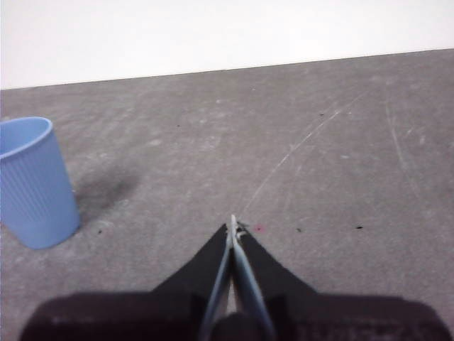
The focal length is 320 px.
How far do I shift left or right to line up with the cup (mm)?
167 to the left
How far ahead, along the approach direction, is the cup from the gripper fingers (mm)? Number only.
130
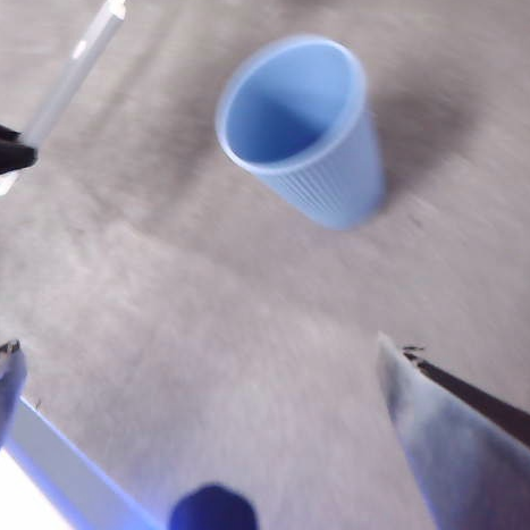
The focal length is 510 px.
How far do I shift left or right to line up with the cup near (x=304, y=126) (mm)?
67 to the right
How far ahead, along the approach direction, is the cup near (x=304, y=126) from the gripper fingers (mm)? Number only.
236
